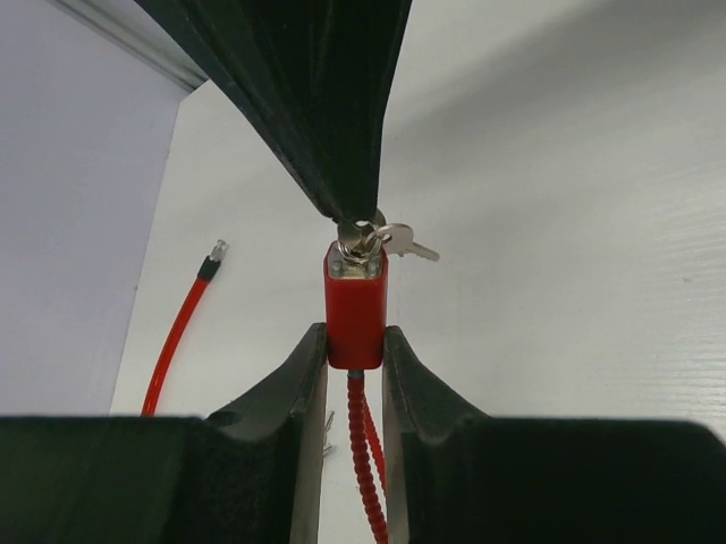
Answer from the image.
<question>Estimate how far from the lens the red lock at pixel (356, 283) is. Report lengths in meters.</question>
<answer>0.120 m</answer>
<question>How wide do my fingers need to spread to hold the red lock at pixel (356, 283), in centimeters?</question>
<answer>1.7 cm</answer>
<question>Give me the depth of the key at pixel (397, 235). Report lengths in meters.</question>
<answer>0.129 m</answer>
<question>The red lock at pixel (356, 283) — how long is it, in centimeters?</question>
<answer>3.3 cm</answer>
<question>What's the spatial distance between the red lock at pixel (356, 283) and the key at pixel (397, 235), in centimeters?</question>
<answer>2.0 cm</answer>
